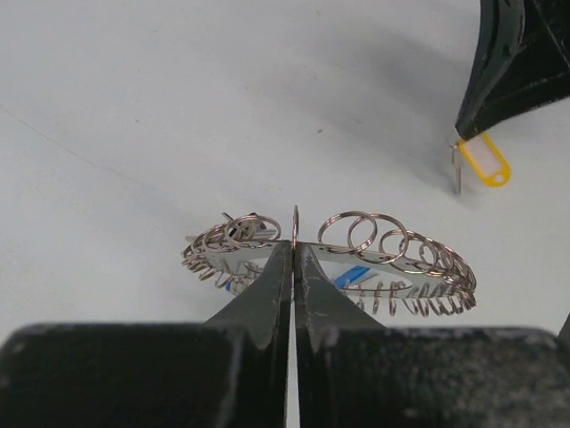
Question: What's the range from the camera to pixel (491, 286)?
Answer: I'd estimate 12.5 in.

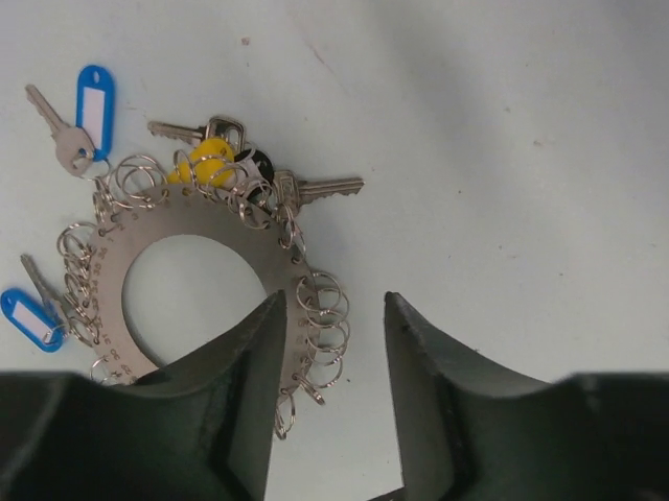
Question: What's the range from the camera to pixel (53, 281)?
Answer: I'd estimate 9.4 in.

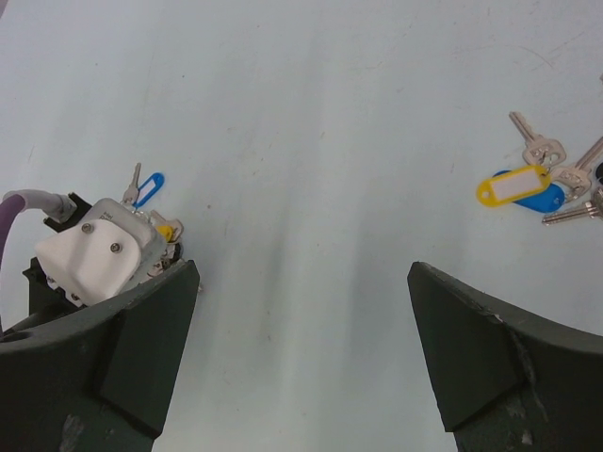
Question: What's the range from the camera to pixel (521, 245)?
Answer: I'd estimate 10.1 in.

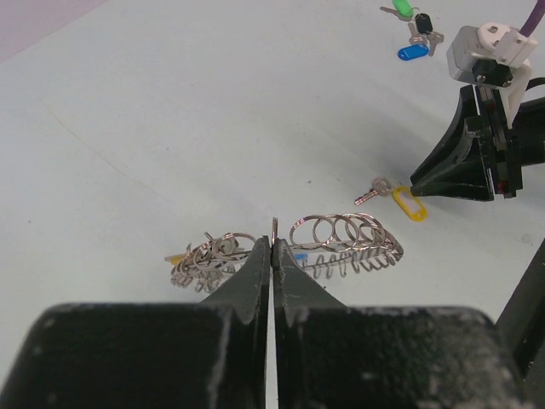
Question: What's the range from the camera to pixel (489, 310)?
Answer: I'd estimate 13.5 in.

